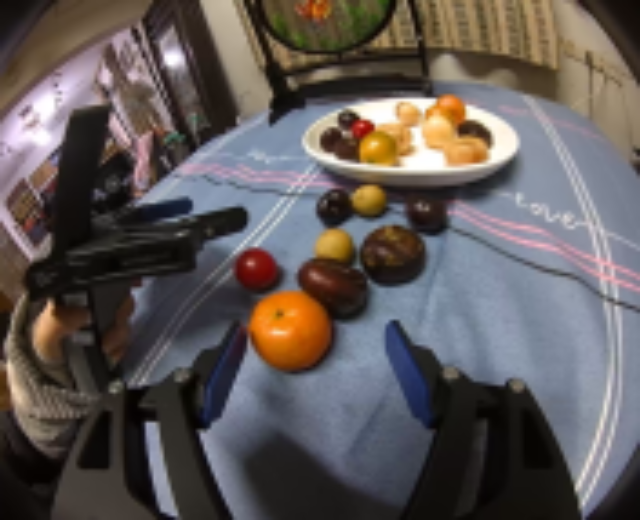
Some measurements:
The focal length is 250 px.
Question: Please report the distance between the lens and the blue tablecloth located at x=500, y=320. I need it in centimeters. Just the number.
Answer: 10.7

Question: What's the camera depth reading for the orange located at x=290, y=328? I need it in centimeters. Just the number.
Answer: 11.3

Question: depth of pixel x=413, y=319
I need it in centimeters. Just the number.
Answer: 12.7

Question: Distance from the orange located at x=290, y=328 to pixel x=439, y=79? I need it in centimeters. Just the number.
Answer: 113.9

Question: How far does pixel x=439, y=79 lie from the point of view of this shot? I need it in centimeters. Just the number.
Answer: 72.8

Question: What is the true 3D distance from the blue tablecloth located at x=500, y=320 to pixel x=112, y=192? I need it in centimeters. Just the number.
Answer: 429.6

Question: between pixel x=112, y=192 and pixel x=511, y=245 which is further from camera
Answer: pixel x=112, y=192

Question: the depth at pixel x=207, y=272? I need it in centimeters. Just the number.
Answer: 20.3

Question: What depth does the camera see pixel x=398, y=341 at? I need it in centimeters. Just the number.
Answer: 9.6

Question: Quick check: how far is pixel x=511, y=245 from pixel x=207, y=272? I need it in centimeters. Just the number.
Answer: 24.6

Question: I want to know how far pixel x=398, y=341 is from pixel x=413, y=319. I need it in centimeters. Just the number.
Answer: 3.6

